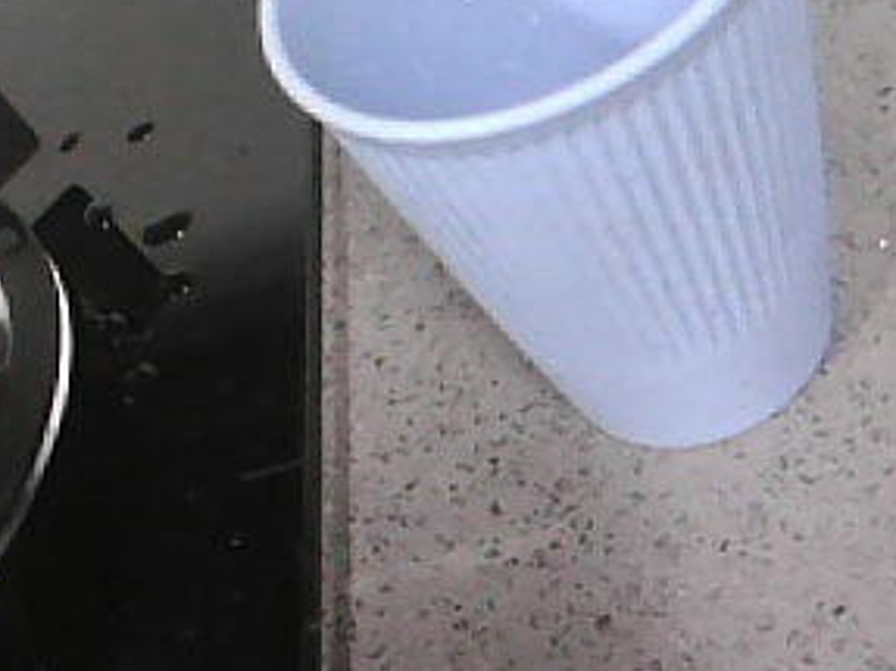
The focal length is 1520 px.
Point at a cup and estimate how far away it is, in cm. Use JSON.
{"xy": [532, 1], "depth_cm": 27.8}
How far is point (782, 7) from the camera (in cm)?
21.7
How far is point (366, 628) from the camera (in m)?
0.29
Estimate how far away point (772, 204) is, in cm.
24.1
